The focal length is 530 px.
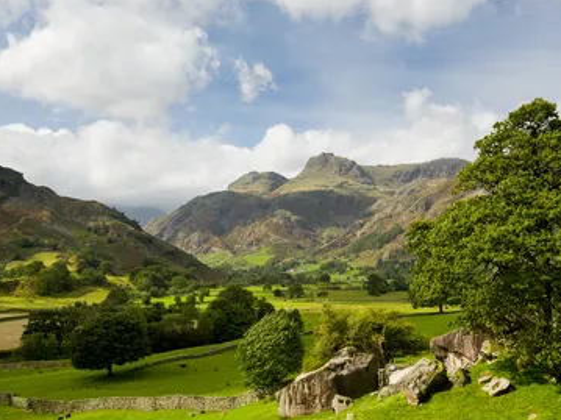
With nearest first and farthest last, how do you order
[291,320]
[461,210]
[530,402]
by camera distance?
[530,402]
[461,210]
[291,320]

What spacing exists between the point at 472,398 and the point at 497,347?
8866 millimetres

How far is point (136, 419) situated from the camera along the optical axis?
63.7 metres

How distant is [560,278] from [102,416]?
57317 mm

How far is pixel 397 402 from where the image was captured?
36.3 metres

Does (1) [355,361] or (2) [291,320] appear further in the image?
(2) [291,320]

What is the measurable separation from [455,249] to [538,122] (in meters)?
10.7

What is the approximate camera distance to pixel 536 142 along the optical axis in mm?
34567

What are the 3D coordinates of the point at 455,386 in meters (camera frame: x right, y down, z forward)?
(12.09, 12.20, 35.78)

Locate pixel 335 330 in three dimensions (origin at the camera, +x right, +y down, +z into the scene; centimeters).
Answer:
(711, 1550, 6784)

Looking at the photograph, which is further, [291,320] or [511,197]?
[291,320]

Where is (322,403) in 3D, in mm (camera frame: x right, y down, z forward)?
(3662, 16583, 45052)

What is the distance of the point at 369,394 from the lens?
43.6 meters

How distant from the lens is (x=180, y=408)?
6505 centimetres

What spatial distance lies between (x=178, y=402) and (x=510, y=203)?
48.1 metres

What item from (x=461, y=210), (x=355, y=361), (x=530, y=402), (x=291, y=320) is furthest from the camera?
(x=291, y=320)

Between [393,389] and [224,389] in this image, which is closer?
[393,389]

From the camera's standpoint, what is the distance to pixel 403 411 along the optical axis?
3463 centimetres

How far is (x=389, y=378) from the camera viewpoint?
42.0m

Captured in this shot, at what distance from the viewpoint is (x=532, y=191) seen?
32.9 metres

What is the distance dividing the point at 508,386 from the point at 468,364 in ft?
25.9

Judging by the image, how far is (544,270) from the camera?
3138 cm

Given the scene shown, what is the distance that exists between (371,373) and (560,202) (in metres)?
23.3
